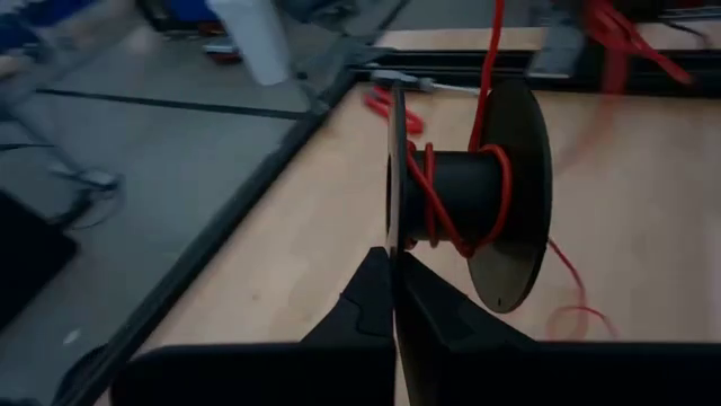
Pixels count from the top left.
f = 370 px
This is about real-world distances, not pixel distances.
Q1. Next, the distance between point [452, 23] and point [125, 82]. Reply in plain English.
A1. The straight-line distance between point [452, 23] and point [125, 82] is 2.88 m.

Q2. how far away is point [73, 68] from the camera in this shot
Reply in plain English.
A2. The camera depth at point [73, 68] is 3.97 m.

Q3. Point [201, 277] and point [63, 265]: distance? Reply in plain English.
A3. Going straight from point [201, 277] to point [63, 265] covers 1.86 m.

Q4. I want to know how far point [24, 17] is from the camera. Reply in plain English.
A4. As far as I can tell, point [24, 17] is 4.13 m from the camera.

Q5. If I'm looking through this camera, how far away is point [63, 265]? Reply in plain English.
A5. The camera depth at point [63, 265] is 1.77 m.

